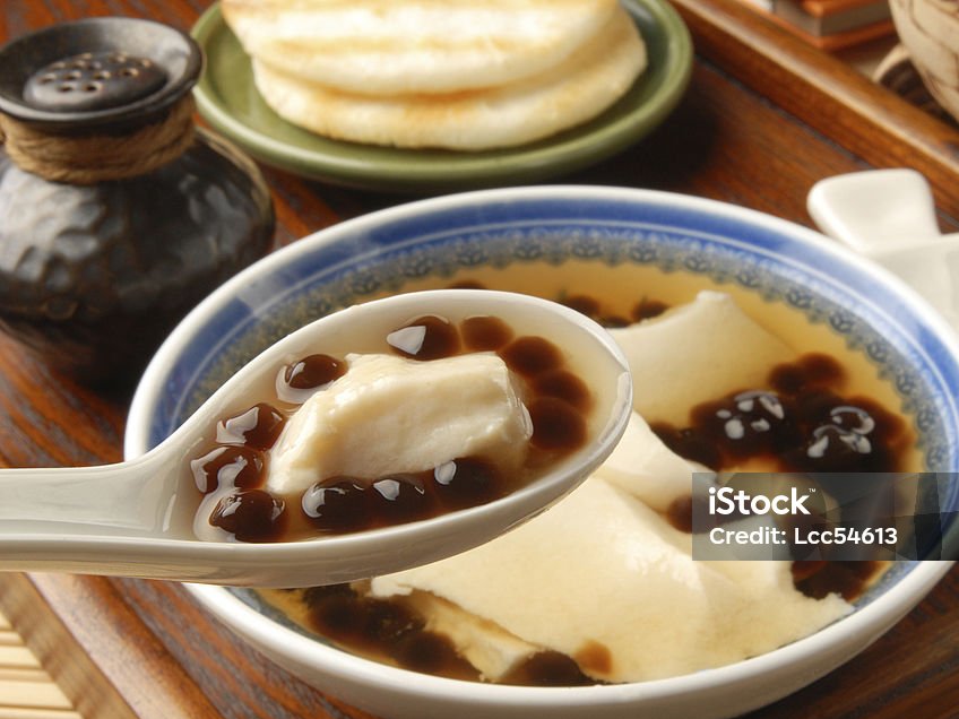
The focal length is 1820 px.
Point column 240, row 430 and the spoon handle at column 874, row 209: how much farther off is the second one? A rough figure will do. Answer in a sentence.
=> The spoon handle at column 874, row 209 sits 101 millimeters further back.
Point column 931, row 641 and point column 518, row 126: how much farther off is the second one? A rough figure will do. Answer in a sentence.
=> Point column 518, row 126 sits 96 millimeters further back.
Guess how far point column 174, row 400 is from the lens. A rough figure will do. Answer in a sentence.
=> It's about 306 millimeters away.
